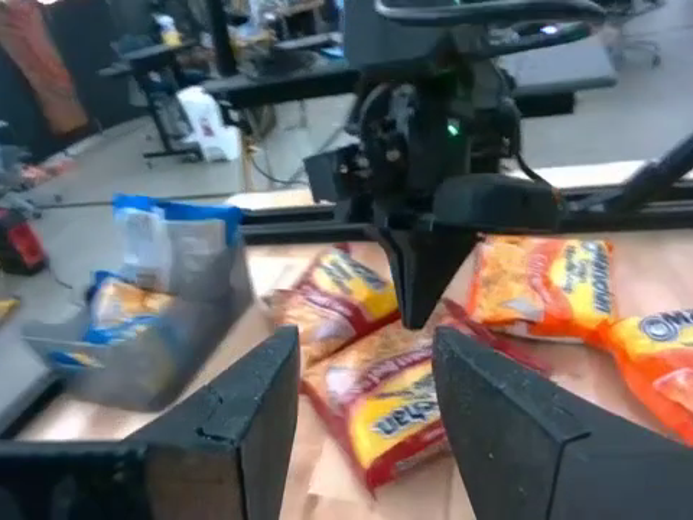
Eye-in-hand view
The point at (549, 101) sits 31.3 inches from the camera.
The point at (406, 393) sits 12.1 inches from the camera.
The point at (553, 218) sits 10.1 inches from the camera.
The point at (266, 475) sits 2.8 inches from the camera.
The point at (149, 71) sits 160.0 inches from the camera.
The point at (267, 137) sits 169.1 inches from the camera.
